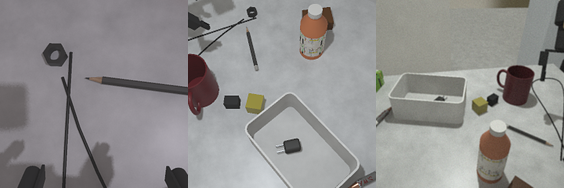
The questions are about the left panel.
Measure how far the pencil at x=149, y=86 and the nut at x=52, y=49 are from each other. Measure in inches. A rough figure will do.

The distance is about 5 inches.

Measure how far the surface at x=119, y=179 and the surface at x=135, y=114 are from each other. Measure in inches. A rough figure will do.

The distance is about 3 inches.

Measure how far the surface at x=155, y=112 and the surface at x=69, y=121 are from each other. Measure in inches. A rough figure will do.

The distance is about 4 inches.

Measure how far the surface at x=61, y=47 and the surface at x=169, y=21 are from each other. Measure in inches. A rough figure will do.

The distance is about 5 inches.

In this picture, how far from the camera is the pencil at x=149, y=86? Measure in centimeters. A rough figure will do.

Roughly 27 centimeters.

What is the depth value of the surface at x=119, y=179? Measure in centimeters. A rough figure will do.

Roughly 27 centimeters.

